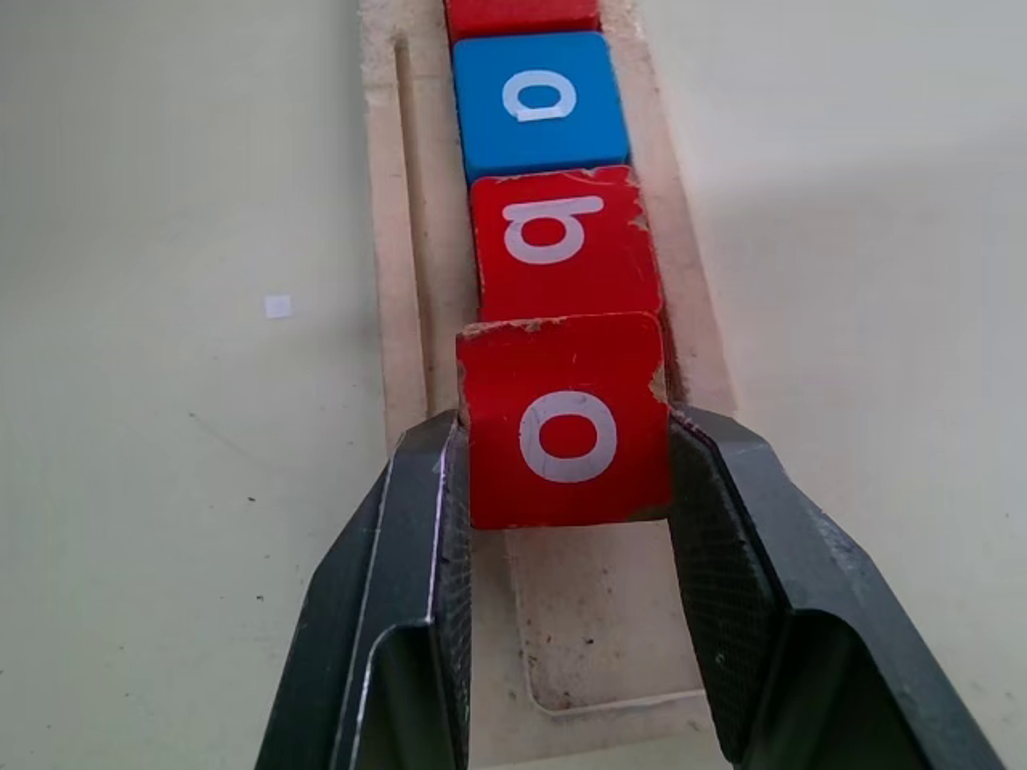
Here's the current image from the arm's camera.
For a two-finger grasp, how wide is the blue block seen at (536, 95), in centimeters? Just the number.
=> 3.1
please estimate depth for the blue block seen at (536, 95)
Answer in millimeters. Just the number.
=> 123
